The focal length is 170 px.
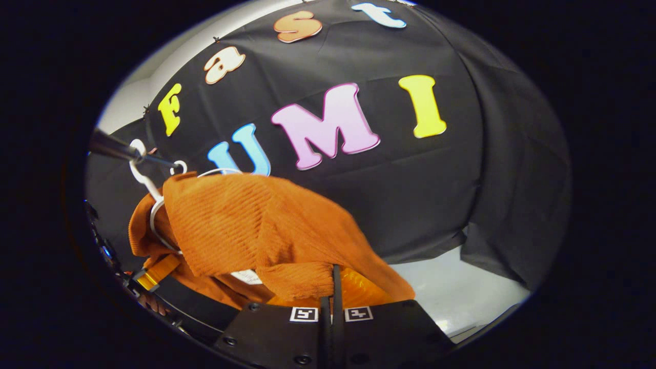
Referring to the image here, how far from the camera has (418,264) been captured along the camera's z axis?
1.037m

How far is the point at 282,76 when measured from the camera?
0.474 metres

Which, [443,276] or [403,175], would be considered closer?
[403,175]

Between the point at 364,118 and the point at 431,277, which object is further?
the point at 431,277

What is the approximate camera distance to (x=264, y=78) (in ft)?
1.554

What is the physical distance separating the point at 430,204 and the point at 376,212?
30.5 centimetres

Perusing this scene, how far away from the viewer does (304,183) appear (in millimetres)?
715

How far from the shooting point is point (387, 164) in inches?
25.22

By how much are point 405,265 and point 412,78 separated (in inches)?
54.37

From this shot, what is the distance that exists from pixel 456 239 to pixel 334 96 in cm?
144.9

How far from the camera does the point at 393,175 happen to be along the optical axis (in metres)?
0.668

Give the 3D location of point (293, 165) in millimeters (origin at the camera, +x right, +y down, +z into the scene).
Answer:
(-150, -110, 675)

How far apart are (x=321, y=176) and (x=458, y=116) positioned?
0.704 metres

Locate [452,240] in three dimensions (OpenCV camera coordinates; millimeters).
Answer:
(1029, 486, 1019)

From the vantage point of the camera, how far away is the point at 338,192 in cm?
72.9

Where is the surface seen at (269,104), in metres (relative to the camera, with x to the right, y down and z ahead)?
(-0.234, -0.377, 0.536)

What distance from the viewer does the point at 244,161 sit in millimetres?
667

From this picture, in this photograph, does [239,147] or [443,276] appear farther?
[443,276]

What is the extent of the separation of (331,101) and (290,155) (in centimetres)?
29.6

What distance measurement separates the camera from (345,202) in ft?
2.481

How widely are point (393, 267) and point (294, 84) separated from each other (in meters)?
1.477
